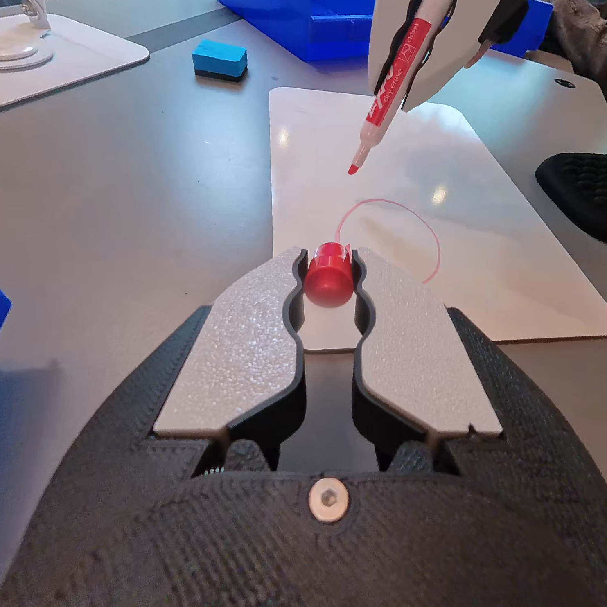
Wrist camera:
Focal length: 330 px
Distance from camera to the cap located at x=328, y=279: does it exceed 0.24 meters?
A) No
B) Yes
A)
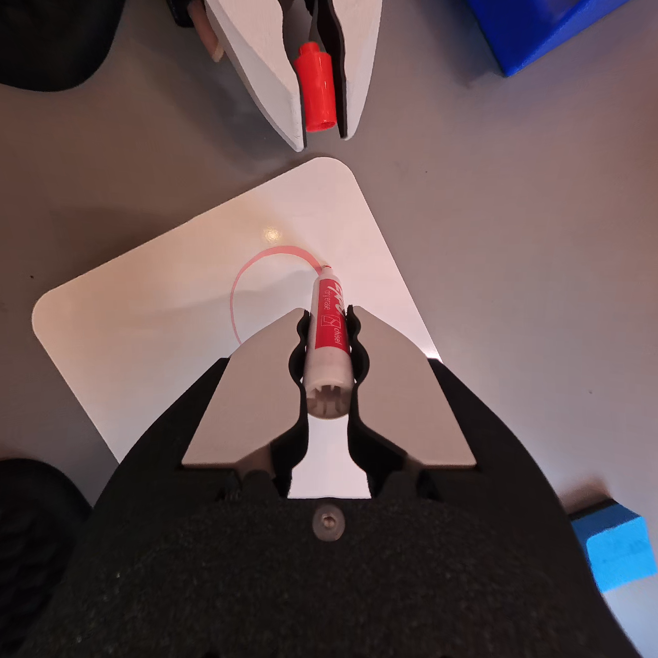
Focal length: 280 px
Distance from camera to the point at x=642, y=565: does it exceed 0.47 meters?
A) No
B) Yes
A)
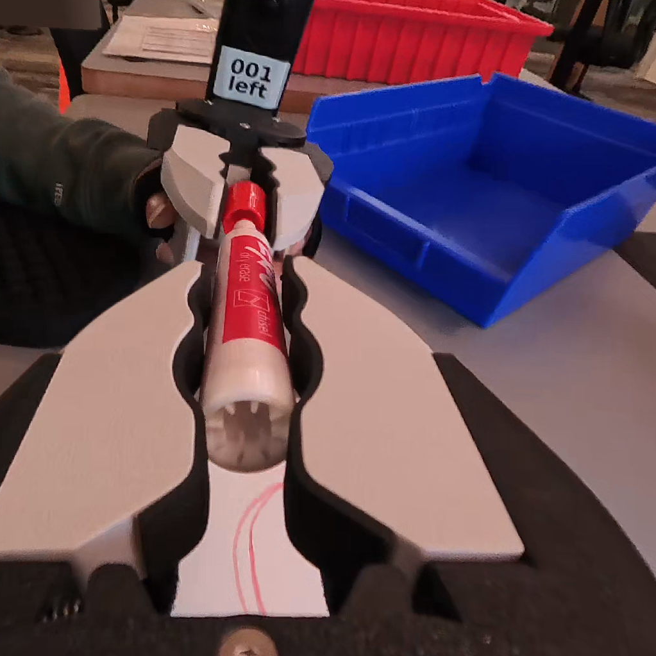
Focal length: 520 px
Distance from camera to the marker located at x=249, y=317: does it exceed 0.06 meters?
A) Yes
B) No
A)
